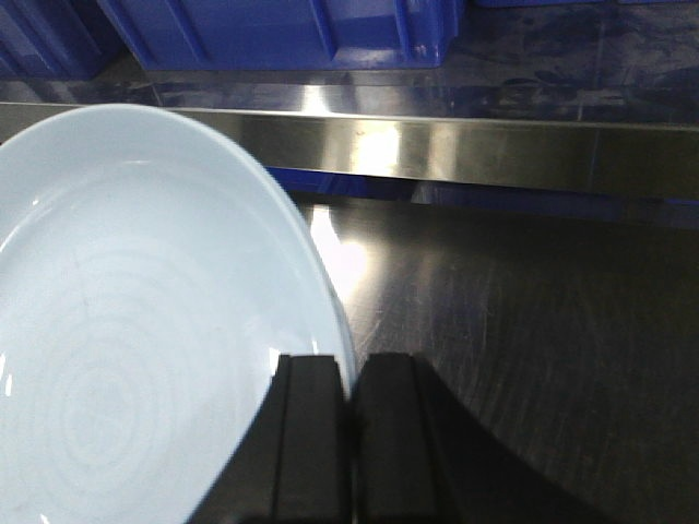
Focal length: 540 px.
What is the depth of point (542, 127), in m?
0.34
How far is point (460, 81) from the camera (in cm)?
38.6
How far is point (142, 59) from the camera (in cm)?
51.5
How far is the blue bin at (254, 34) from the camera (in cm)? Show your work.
Real size ≈ 29.3 cm
Opposite edges: (121, 34), (454, 34)
Size in pixels = 454 − 121 = 333 px
Depth = focal length × real size / size in pixels = 540 × 29.3 / 333 = 47.5 cm
